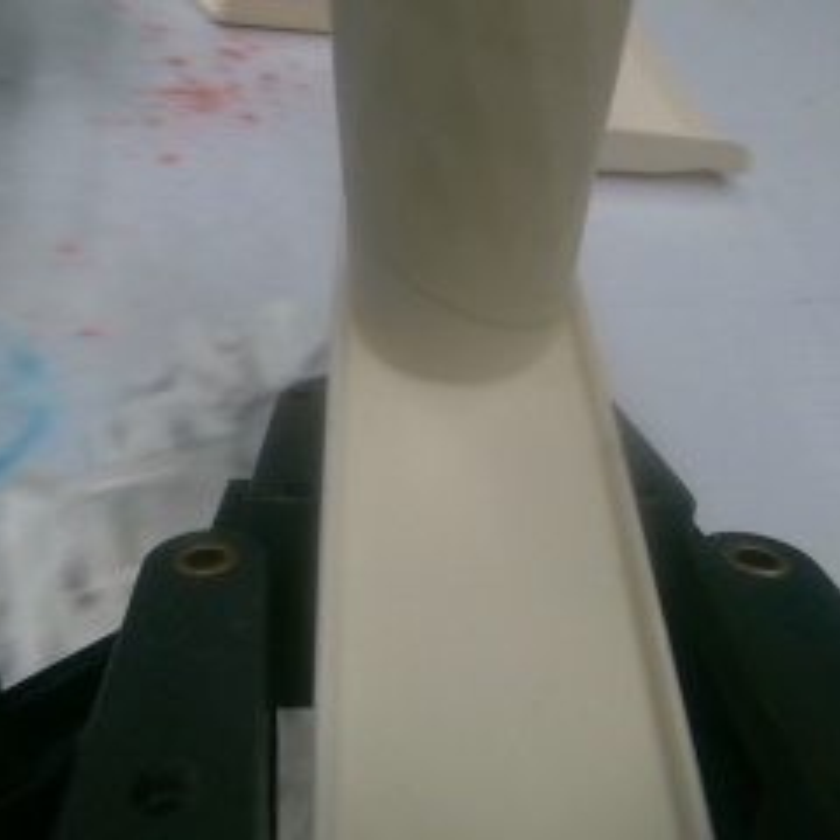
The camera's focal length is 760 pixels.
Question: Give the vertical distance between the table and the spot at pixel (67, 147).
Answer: 0.0 cm

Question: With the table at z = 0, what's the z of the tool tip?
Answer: 5.0 cm

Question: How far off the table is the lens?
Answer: 14.4 cm

